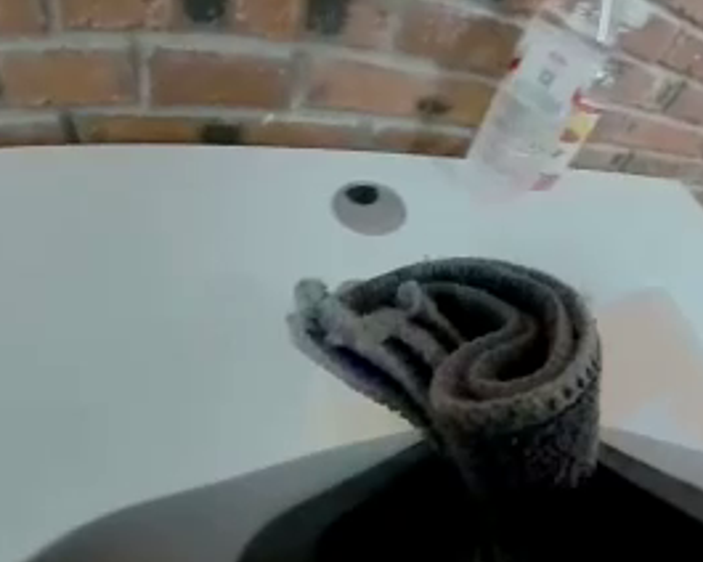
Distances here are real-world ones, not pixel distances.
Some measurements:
Query: I'd like to know the distance between the spot at pixel column 669, row 160 and the spot at pixel column 659, row 277.
Result: 27.4 centimetres.
Query: Camera distance of the spot at pixel column 208, row 112?
Result: 32.3 centimetres.
Query: Please tell me the depth of the spot at pixel column 669, row 160 as seen from the camera.
Result: 44.9 centimetres.
Query: What's the range from the camera to the spot at pixel column 651, row 88?
Result: 33.5 centimetres.
Query: Is the spot at pixel column 396, row 202 less than 20 centimetres out from the lens?
Result: Nope.
Query: Compute the depth of the spot at pixel column 351, row 149 in camera coordinates.
Result: 37.2 centimetres.
Query: What depth would a depth sensor at the camera report for the spot at pixel column 210, row 290?
Result: 26.3 centimetres.
Query: What is the Euclidean distance between the spot at pixel column 351, row 149 and the spot at pixel column 208, row 112?
Result: 12.8 centimetres.
